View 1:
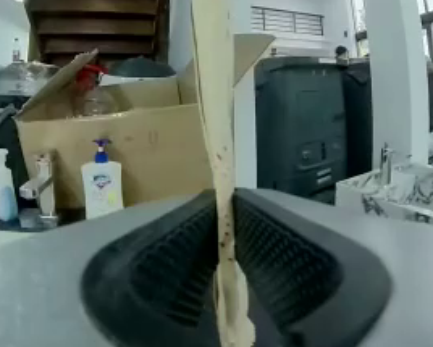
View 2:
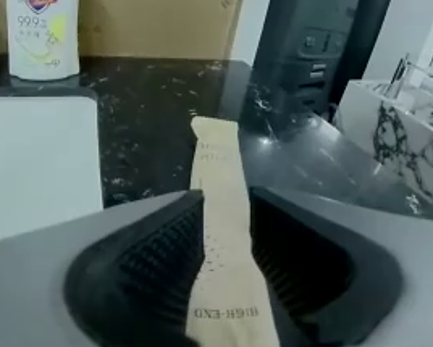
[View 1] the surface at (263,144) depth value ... 1199 mm.
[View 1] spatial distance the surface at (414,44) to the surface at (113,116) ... 1381 mm.
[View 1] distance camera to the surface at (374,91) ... 1154 mm.
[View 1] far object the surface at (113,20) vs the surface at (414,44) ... The surface at (113,20).
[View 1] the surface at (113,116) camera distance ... 561 mm.
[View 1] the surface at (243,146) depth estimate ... 972 mm.
